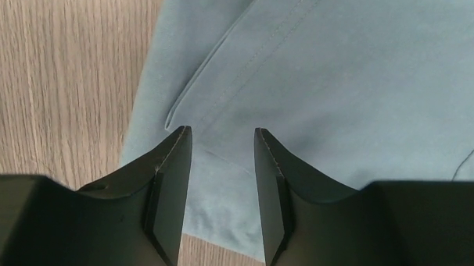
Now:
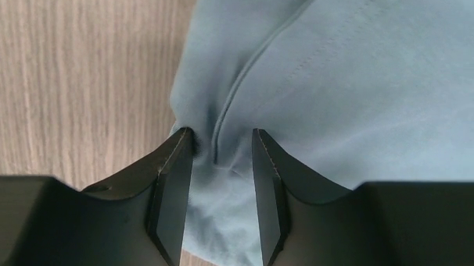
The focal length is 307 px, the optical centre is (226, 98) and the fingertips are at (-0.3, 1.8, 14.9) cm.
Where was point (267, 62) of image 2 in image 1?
[226, 52]
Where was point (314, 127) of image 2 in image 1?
[273, 106]
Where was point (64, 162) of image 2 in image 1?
[64, 150]
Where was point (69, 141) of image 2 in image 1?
[67, 131]
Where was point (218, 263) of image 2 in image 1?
[206, 239]
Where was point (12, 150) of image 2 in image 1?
[19, 141]
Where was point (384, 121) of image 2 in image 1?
[331, 92]
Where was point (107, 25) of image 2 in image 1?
[95, 28]
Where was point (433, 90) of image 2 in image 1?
[367, 64]
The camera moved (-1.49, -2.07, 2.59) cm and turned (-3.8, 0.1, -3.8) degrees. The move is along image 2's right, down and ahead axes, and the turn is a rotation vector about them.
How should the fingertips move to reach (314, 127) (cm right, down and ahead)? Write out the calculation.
Match in image 1: (273, 106)
Lens distortion: small
Without the rotation = (273, 106) rotated by (3.8, -0.1, 3.8) degrees = (273, 89)
Shift in x = 273 - 314 = -41 px
Pixels from centre = 273 - 226 = 47 px
Depth = (focal length × move right - pixels from centre × move ahead) / shift = (307 × (-1.49) - 47 × 2.59) / (-41) = (-457.43 - 121.73) / (-41) = -579.16 / (-41) = 14.1 cm
Right of the camera = (x - centre x) × depth / focal length = (314 - 226) × 14.1 / 307 = 4.0 cm
Down from the camera = (y - centre y) × depth / focal length = (127 - 98) × 14.1 / 307 = 1.3 cm
Offset = (right, down, depth) - fingertips = (4.0, 1.3, 14.1) - (-0.3, 1.8, 14.9) = (4.3, -0.5, -0.8) cm
Would the fingertips close on that exact spot? maybe
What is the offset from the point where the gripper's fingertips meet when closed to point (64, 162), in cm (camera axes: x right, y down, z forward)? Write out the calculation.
Match in image 1: (64, 150)
Lens distortion: small
Without the rotation = (64, 150) rotated by (3.8, -0.1, 3.8) degrees = (62, 119)
Shift in y = 119 - 162 = -43 px
Pixels from centre = 119 - 98 = 21 px
Depth = (focal length × move down - pixels from centre × move ahead) / shift = (307 × (-2.07) - 21 × 2.59) / (-43) = (-635.49 - 54.39) / (-43) = -689.88 / (-43) = 16.0 cm
Right of the camera = (x - centre x) × depth / focal length = (64 - 226) × 16.0 / 307 = -8.4 cm
Down from the camera = (y - centre y) × depth / focal length = (162 - 98) × 16.0 / 307 = 3.3 cm
Offset = (right, down, depth) - fingertips = (-8.4, 3.3, 16.0) - (-0.3, 1.8, 14.9) = (-8.1, 1.5, 1.1) cm
Would the fingertips close on that exact spot? no
